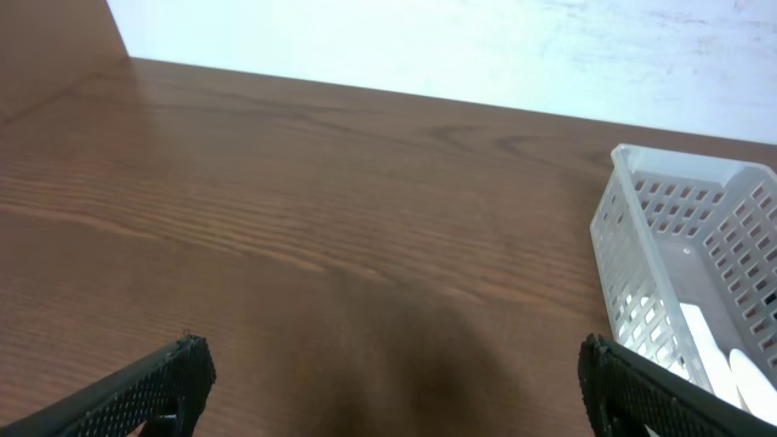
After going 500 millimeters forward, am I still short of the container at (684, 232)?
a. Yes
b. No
b. No
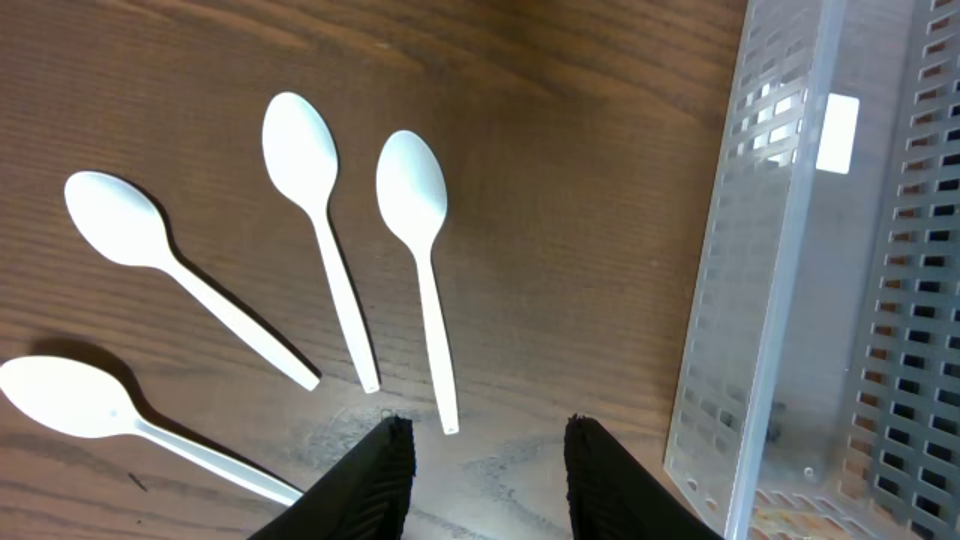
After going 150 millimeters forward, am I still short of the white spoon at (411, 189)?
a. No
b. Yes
b. Yes
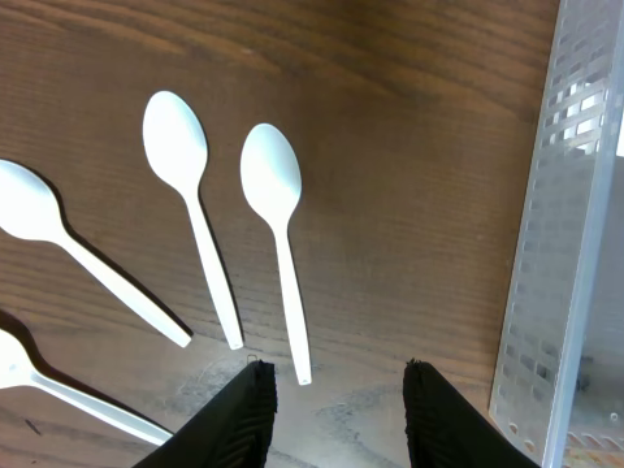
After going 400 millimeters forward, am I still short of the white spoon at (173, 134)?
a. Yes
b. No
b. No
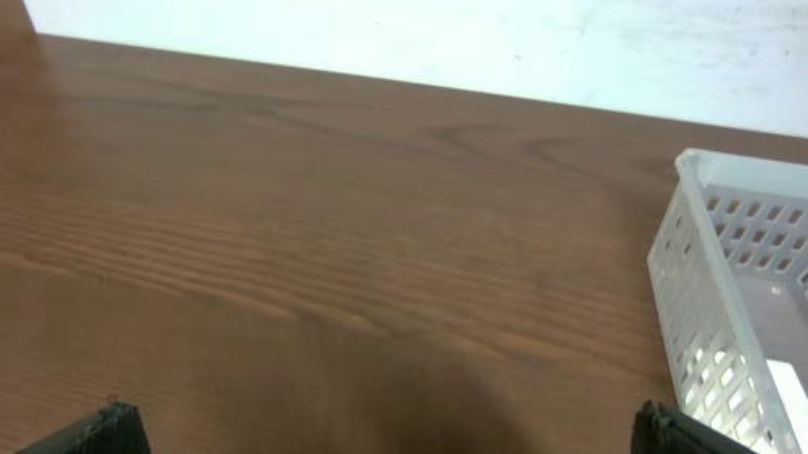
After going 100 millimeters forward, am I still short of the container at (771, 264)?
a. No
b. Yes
b. Yes
